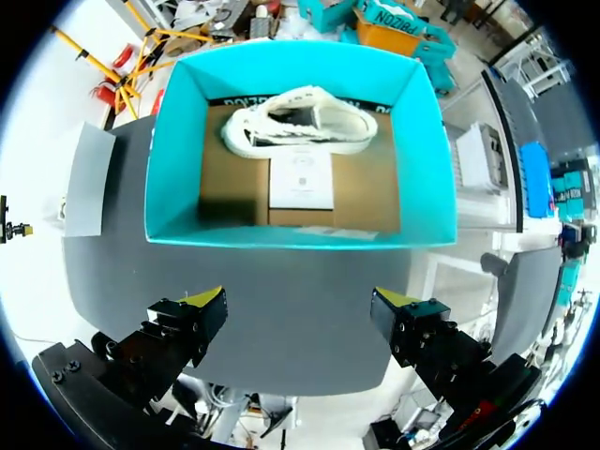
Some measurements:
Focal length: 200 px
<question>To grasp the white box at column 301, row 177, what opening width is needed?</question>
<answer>11.4 centimetres</answer>
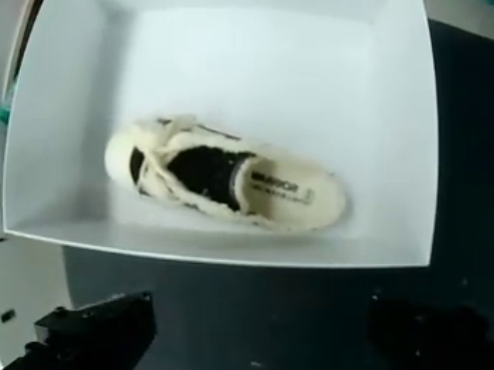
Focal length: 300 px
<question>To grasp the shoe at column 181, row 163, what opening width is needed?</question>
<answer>7.8 centimetres</answer>
